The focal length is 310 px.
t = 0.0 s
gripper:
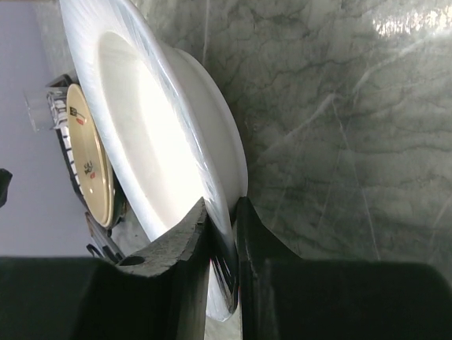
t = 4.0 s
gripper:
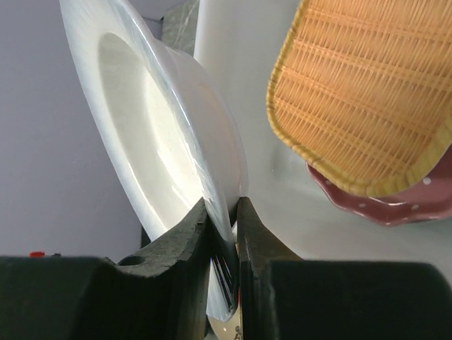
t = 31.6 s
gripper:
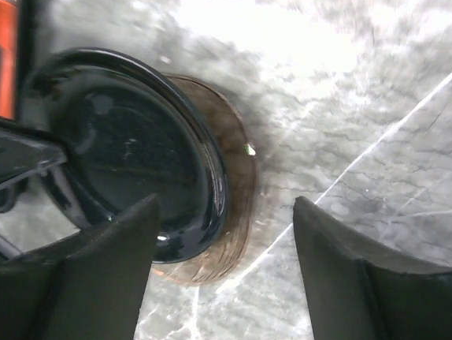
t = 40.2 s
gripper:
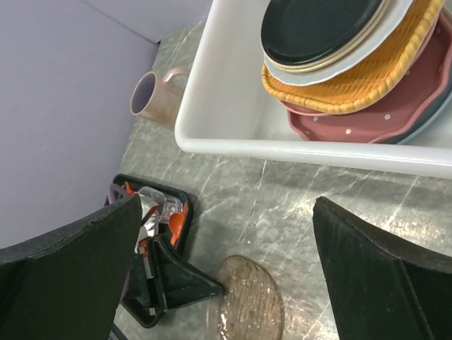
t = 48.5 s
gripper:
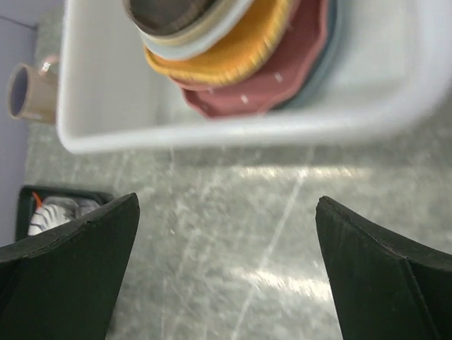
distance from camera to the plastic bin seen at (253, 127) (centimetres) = 20.3
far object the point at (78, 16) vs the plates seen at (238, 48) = point at (78, 16)
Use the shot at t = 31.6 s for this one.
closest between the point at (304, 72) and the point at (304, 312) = point at (304, 72)
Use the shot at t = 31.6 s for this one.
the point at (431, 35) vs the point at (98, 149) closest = point at (431, 35)
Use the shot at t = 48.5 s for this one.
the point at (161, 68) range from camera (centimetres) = 34.4
